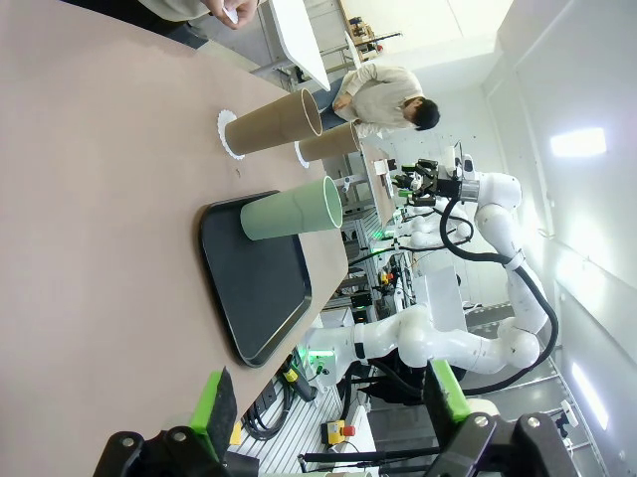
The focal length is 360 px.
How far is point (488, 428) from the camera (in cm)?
8.4
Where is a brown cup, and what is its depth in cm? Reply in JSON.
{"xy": [289, 119], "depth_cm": 55.9}
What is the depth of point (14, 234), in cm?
23.1
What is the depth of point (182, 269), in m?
0.444
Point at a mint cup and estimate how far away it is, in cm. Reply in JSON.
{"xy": [309, 208], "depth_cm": 54.9}
